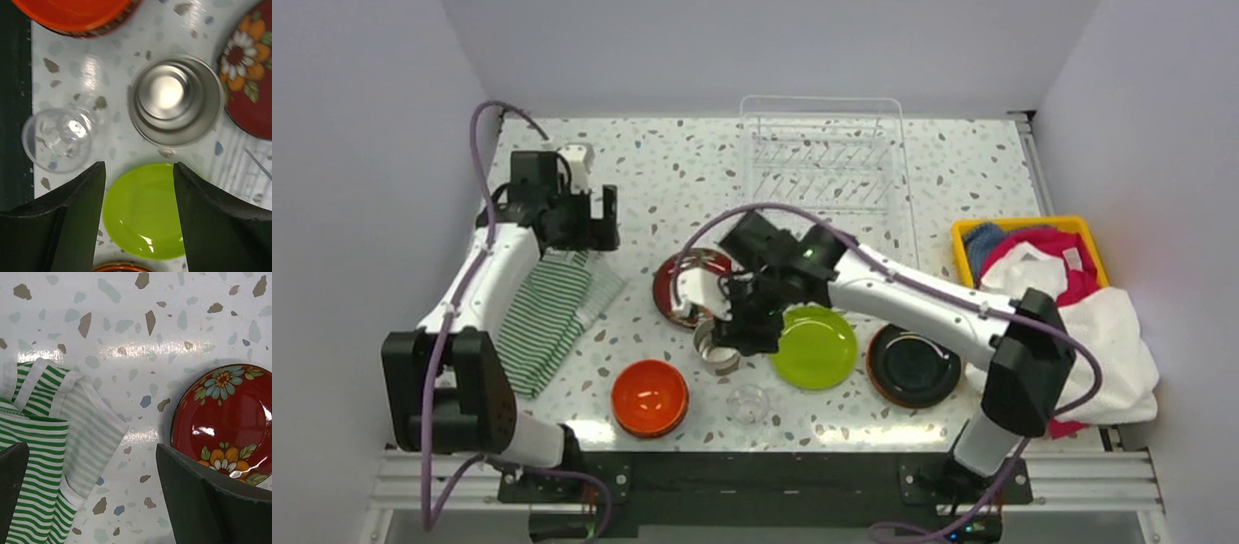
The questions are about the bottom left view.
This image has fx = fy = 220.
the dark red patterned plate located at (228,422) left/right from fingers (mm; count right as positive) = 164
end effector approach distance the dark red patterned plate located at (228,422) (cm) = 8.8
